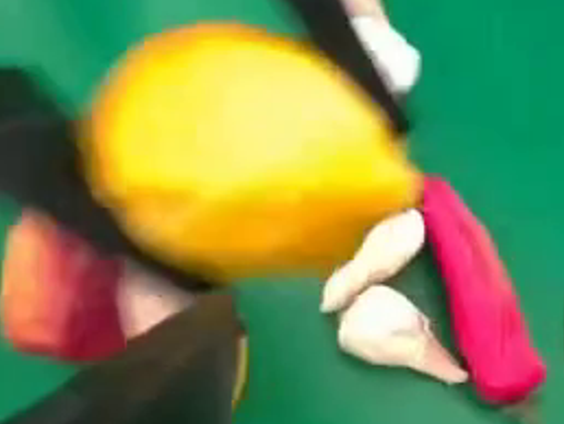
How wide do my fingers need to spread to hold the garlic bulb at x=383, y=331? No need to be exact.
3 cm
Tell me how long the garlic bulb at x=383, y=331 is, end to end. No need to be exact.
7 cm
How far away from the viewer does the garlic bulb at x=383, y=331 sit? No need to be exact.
34 cm
